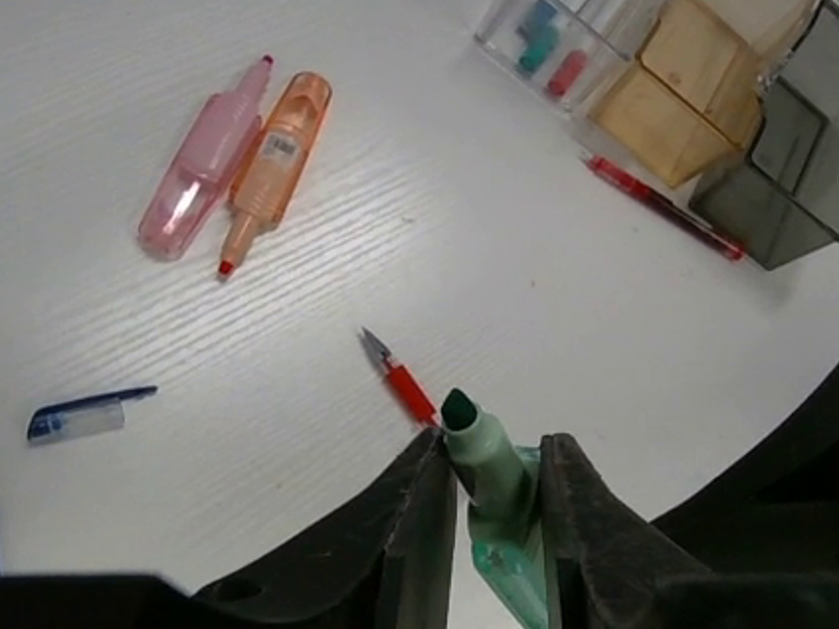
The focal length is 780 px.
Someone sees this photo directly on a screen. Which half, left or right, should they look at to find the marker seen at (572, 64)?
right

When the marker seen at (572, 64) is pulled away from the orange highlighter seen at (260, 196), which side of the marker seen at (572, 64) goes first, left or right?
right

